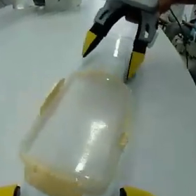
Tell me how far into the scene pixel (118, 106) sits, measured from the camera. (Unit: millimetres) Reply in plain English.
The camera sees pixel (118, 106) at a depth of 222 millimetres.
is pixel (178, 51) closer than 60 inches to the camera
No
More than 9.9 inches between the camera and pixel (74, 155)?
No
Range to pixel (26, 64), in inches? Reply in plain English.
Looking through the camera, pixel (26, 64) is about 10.5 inches away.
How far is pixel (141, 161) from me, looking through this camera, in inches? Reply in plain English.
From the viewpoint of this photo, pixel (141, 161) is 6.5 inches away.
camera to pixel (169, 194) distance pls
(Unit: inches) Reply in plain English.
The distance from the camera to pixel (169, 194) is 5.4 inches.
